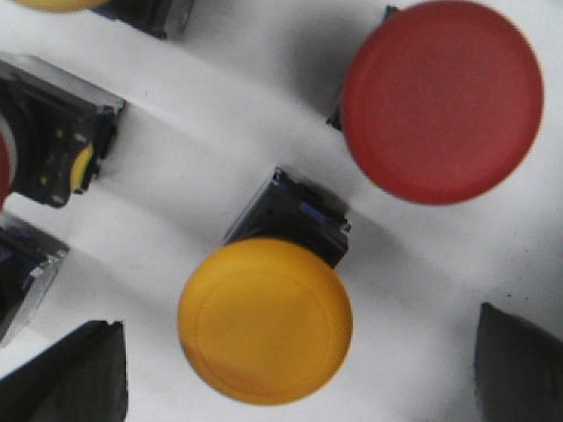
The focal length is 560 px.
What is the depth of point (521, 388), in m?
0.098
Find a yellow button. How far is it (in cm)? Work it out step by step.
Location: (265, 311)
Opposite edges: (205, 262), (325, 381)
Apparent size = sqrt((325 - 205)^2 + (381 - 262)^2) = 169 px
Real size: about 3.7 cm
Distance = focal length * real size / apparent size = 560 * 3.7 / 169 = 12.3 cm
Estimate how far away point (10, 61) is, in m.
0.157
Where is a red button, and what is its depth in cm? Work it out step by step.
Location: (443, 98)
Opposite edges: (342, 102), (542, 102)
Apparent size = 542 - 342 = 200 px
Real size: about 3.8 cm
Distance = focal length * real size / apparent size = 560 * 3.8 / 200 = 10.6 cm
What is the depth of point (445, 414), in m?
0.210
